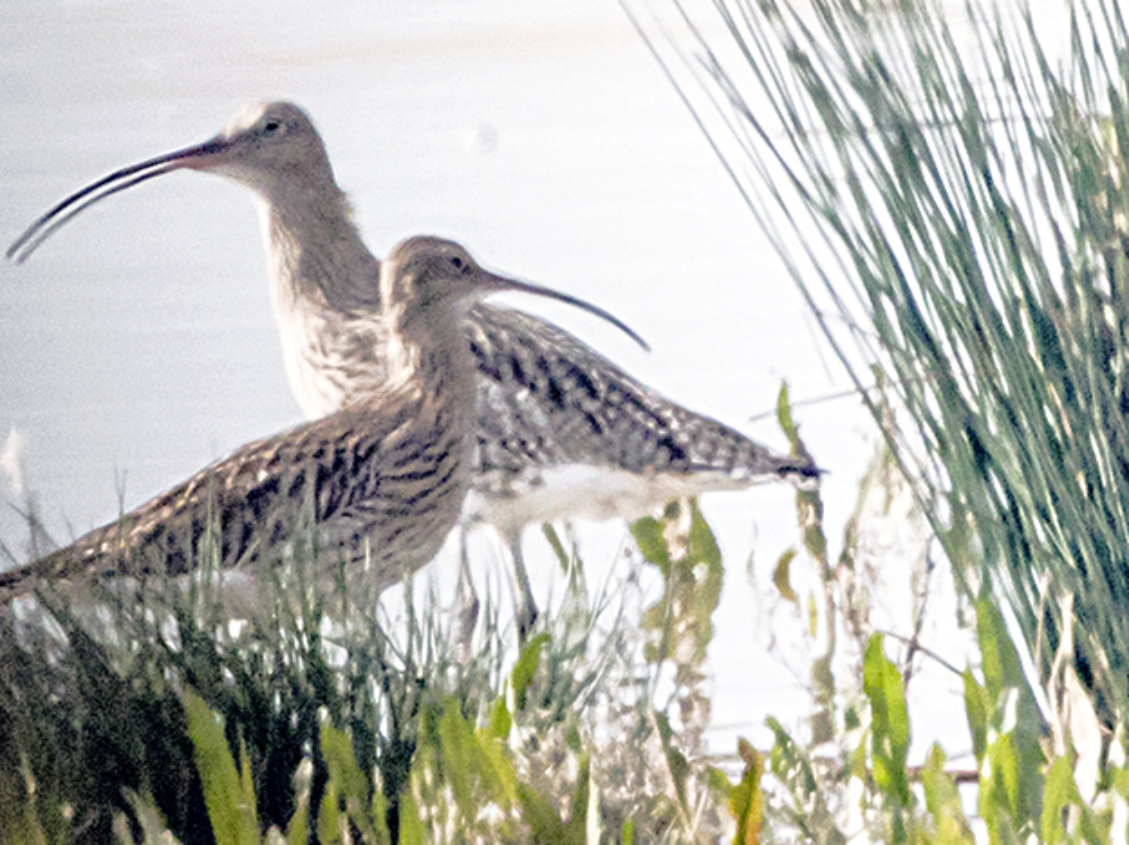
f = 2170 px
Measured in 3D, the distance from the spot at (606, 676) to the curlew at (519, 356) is 0.177 meters.
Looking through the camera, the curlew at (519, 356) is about 1.167 meters away.
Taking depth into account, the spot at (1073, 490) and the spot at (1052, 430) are 0.030 meters apart.
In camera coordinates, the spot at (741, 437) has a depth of 1.131 meters.
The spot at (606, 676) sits 1.160 meters from the camera.
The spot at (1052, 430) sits 1.050 meters from the camera.
